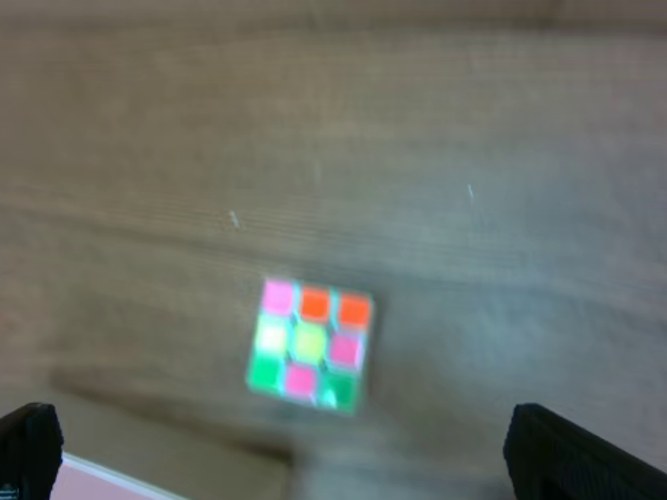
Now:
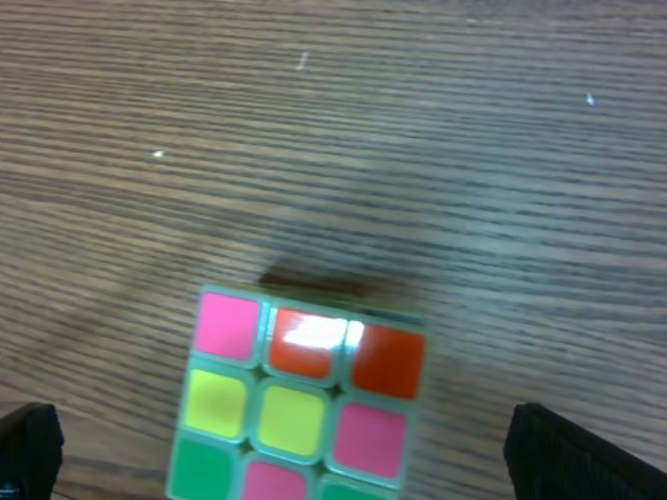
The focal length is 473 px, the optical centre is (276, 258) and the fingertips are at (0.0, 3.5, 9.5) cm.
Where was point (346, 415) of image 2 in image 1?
[334, 339]
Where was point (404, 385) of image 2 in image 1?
[360, 323]
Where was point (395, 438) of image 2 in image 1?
[355, 346]
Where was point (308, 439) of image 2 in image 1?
[317, 351]
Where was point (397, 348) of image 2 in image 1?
[357, 306]
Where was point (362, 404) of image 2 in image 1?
[341, 333]
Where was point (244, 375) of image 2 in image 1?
[287, 325]
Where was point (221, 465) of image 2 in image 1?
[276, 368]
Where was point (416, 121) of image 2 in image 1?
[377, 202]
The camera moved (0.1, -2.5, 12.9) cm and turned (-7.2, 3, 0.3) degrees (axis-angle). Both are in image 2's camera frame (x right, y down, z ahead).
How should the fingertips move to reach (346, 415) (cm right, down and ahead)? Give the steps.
Same point in image 1: (334, 339)
Lens distortion: small
With the camera's turn undone = (334, 339) rotated by (7.2, -3, -0.3) degrees = (309, 278)
Disparity in y = 278 - 415 = -137 px
Pixels from centre = 278 - 258 = 20 px
Depth = (focal length * move down - pixels from centre * move ahead) / disparity = (473 * (-2.5) - 20 * 12.9) / (-137) = (-1182.5 - 258) / (-137) = -1440.5 / (-137) = 10.5 cm
Right of the camera = (x - centre x) * depth / focal length = (346 - 276) * 10.5 / 473 = 1.6 cm
Down from the camera = (y - centre y) * depth / focal length = (415 - 258) * 10.5 / 473 = 3.5 cm
From the fingertips = (right, down, depth) - fingertips = (1.6, 3.5, 10.5) - (0.0, 3.5, 9.5) = (1.6, 0.0, 1.0) cm
Would the fingertips close on that exact spot? maybe
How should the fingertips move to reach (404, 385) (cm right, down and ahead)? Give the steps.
Same point in image 1: (360, 323)
Lens distortion: small
With the camera's turn undone = (360, 323) rotated by (7.2, -3, -0.3) degrees = (334, 263)
Disparity in y = 263 - 385 = -122 px
Pixels from centre = 263 - 258 = 5 px
Depth = (focal length * move down - pixels from centre * move ahead) / disparity = (473 * (-2.5) - 5 * 12.9) / (-122) = (-1182.5 - 64.5) / (-122) = -1247 / (-122) = 10.2 cm
Right of the camera = (x - centre x) * depth / focal length = (404 - 276) * 10.2 / 473 = 2.8 cm
Down from the camera = (y - centre y) * depth / focal length = (385 - 258) * 10.2 / 473 = 2.7 cm
From the fingertips = (right, down, depth) - fingertips = (2.8, 2.7, 10.2) - (0.0, 3.5, 9.5) = (2.8, -0.8, 0.7) cm
Would the fingertips close on that exact spot? maybe
